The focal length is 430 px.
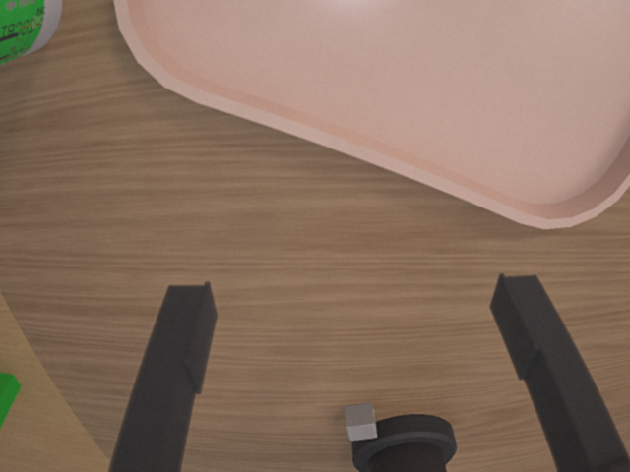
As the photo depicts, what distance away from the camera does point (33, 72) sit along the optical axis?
0.174m

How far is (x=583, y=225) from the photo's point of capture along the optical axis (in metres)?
0.220

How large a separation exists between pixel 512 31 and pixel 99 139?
201 millimetres

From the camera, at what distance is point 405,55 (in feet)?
0.561

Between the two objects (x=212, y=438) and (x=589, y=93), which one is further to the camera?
(x=212, y=438)

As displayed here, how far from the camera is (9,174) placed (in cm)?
20.4

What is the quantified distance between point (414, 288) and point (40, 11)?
240 millimetres

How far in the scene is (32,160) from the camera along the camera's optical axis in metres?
0.200

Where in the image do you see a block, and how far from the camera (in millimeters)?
(360, 421), 295 millimeters

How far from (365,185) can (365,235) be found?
0.029 meters

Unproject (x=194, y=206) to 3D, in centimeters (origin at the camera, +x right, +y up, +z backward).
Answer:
(-6.2, 1.5, -21.7)

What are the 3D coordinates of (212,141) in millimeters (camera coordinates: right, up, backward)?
(-49, 45, -197)

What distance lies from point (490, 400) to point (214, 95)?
0.301 meters

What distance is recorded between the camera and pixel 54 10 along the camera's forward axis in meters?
0.152

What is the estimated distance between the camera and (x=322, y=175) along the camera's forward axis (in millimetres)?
207

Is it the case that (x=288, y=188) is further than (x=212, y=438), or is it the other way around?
(x=212, y=438)

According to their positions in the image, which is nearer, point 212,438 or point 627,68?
point 627,68

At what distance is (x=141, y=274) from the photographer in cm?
24.2
